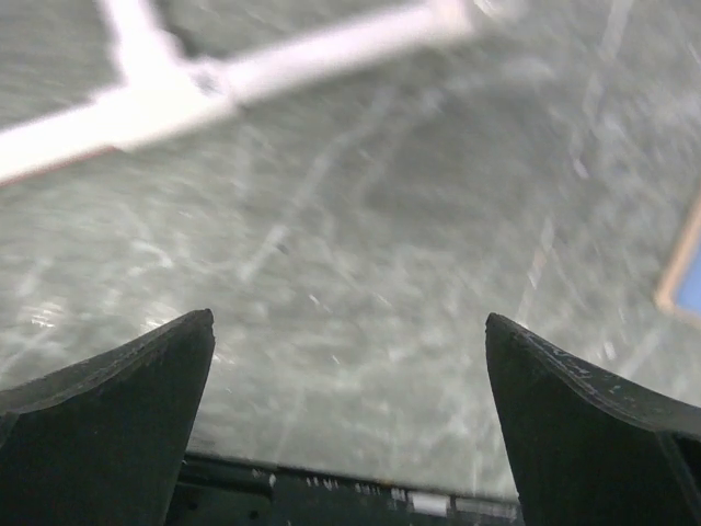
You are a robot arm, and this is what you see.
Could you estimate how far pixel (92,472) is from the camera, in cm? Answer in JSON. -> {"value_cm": 8.5}
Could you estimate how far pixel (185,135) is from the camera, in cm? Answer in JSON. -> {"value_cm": 28.2}
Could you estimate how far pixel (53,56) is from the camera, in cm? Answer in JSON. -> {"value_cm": 26.5}
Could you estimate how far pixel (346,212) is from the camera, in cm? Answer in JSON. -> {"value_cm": 30.6}
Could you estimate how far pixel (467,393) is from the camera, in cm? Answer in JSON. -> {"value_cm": 34.2}
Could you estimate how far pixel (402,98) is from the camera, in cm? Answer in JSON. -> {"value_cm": 30.1}
